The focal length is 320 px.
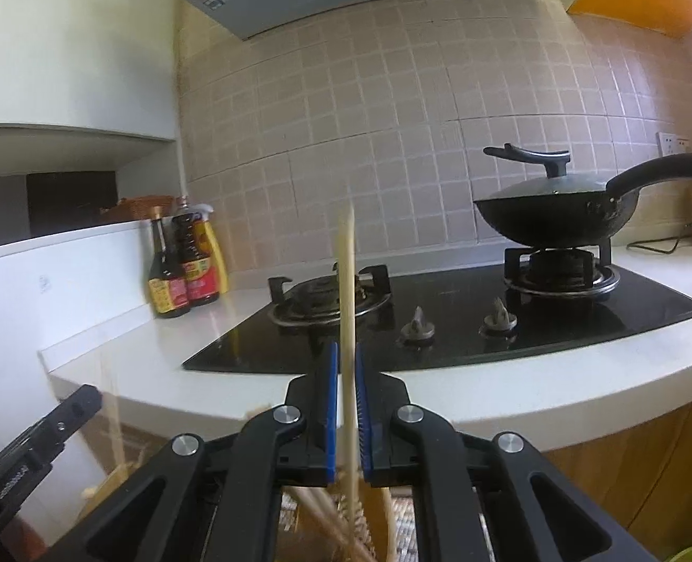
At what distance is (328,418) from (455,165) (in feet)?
2.52

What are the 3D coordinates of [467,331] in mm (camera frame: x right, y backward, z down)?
(147, -369, 61)

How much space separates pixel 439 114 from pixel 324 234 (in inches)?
16.96

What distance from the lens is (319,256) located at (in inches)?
33.69

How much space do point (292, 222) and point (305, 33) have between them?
1.828ft

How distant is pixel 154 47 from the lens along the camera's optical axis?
689 millimetres

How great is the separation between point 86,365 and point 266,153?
686 millimetres

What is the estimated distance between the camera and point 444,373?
29.9 centimetres

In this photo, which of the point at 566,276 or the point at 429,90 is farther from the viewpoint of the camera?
the point at 429,90

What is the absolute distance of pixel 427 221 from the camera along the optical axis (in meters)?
0.77

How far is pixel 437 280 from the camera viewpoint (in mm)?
626

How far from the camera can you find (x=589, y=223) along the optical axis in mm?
343

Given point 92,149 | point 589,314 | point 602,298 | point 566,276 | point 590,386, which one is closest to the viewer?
point 590,386

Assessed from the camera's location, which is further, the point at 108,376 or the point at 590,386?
the point at 108,376

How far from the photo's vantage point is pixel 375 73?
70.5cm

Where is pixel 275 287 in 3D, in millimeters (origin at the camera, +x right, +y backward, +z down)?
(-134, -605, 12)

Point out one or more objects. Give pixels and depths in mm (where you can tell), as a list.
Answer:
- holder [384, 521]
- white counter [505, 384]: 254 mm
- lidded black wok [553, 216]: 367 mm
- pale chopstick [346, 290]: 140 mm
- black gas hob [453, 321]: 409 mm

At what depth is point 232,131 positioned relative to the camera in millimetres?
825
